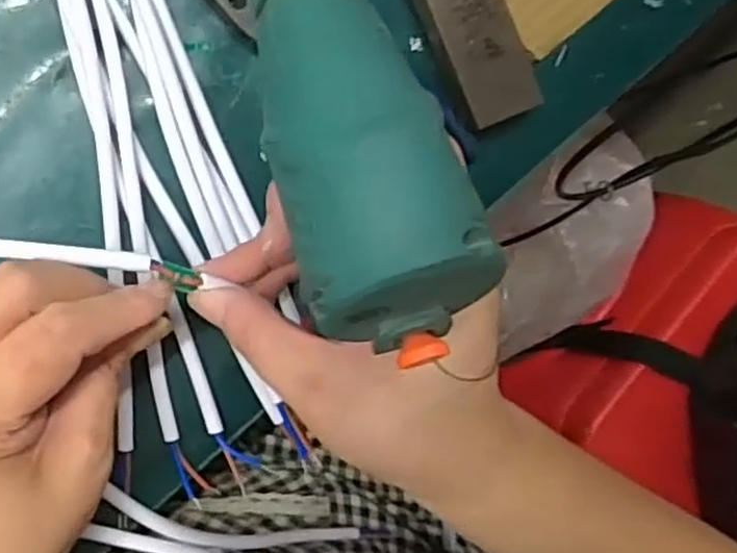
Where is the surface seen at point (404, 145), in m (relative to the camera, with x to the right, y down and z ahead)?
(0.006, -0.029, 0.163)

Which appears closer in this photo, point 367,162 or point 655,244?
point 367,162

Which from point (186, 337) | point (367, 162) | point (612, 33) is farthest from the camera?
point (612, 33)

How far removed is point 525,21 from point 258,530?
0.926ft

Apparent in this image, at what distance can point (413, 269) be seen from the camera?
0.522ft

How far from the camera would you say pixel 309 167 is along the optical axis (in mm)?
168

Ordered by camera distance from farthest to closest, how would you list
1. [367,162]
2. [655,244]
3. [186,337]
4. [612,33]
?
[655,244] → [612,33] → [186,337] → [367,162]

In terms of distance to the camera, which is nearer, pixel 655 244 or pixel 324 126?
pixel 324 126

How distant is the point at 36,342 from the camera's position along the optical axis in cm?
20.4

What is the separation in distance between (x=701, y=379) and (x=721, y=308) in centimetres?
5.9

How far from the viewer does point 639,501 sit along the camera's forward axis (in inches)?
13.84

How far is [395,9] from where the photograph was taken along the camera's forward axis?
31.6cm

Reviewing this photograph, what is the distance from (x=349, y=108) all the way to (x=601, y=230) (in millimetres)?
499

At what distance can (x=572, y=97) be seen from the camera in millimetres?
335

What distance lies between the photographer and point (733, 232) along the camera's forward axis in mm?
692

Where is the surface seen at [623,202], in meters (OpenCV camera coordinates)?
(0.182, -0.060, 0.625)

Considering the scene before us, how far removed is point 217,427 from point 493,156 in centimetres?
15.8

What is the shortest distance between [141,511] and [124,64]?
0.594 ft

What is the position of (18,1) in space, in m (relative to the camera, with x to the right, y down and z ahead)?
(-0.141, -0.112, 0.271)

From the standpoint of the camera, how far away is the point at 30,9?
273mm

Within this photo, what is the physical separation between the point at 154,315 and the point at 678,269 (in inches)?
22.01

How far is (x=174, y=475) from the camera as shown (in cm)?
29.9
